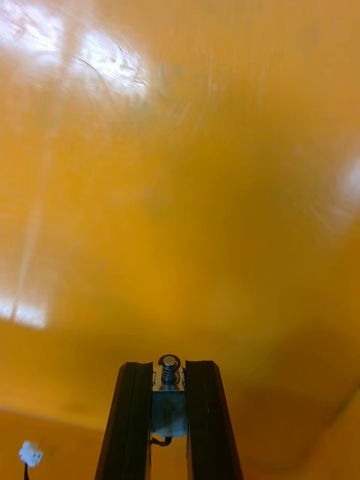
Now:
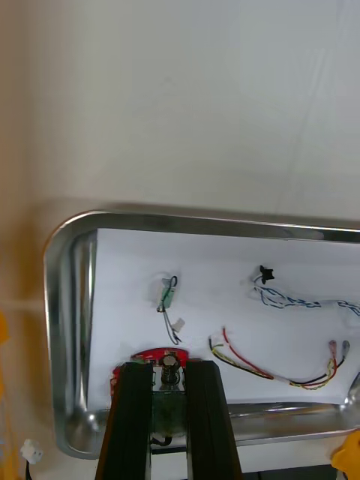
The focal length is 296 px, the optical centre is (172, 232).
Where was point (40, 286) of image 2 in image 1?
out of view
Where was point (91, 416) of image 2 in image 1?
out of view
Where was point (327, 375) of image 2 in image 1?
out of view
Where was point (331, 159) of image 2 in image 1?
out of view
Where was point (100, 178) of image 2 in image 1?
out of view
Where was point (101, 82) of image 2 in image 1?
out of view
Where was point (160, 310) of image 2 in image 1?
out of view
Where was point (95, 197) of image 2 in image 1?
out of view
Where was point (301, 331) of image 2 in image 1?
out of view
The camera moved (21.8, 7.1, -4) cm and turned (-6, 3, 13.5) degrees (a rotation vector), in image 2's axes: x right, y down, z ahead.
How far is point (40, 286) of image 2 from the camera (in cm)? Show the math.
Match in image 1: out of view, so can't triangulate
Estimated depth ≈ 22.5 cm
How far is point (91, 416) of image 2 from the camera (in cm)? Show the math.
Match in image 1: out of view, so can't triangulate
Estimated depth ≈ 28.6 cm
